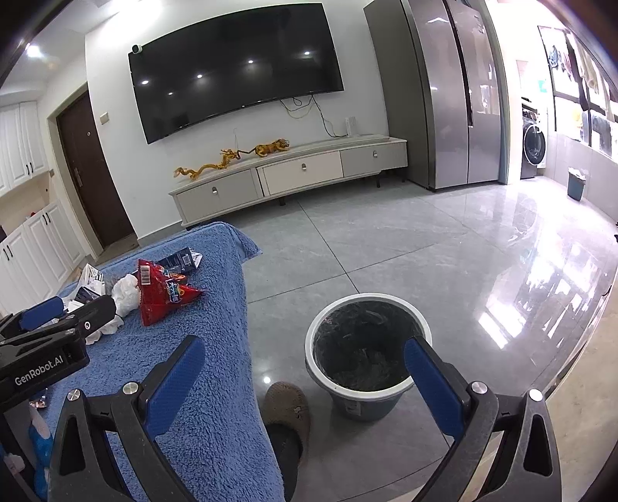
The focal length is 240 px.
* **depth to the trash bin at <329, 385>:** 0.37 m.
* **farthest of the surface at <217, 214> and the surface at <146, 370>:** The surface at <217, 214>.
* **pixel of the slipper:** <287, 405>
